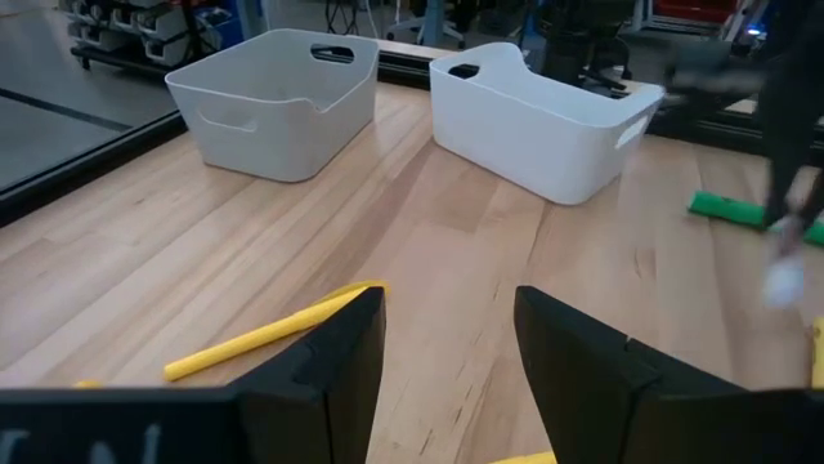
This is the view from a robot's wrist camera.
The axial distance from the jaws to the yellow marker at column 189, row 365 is 98 millimetres.
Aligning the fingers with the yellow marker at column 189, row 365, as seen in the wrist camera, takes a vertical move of 93 millimetres down.
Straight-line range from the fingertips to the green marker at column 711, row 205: 362 millimetres.
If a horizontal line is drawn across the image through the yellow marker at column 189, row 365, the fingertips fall above it.
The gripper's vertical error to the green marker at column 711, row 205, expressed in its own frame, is 44 millimetres down.
